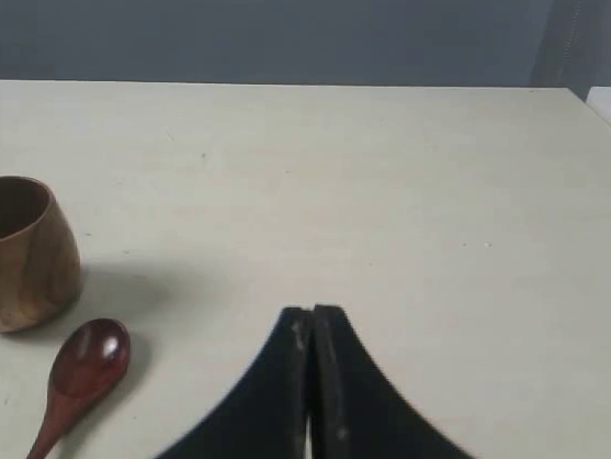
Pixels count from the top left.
Input: What's the depth to the reddish-brown wooden cup at <17, 256>? (in inches) Reply in plain English.
Output: The camera is 11.9 in from the reddish-brown wooden cup at <17, 256>.
Input: Does the spot at pixel <46, 292> appear closer to the camera than the spot at pixel <485, 169> in this picture?
Output: yes
Input: Estimate how far from the lens the spot at pixel <562, 123> is. (in inches) Reply in plain English.
Output: It's about 23.6 in away.
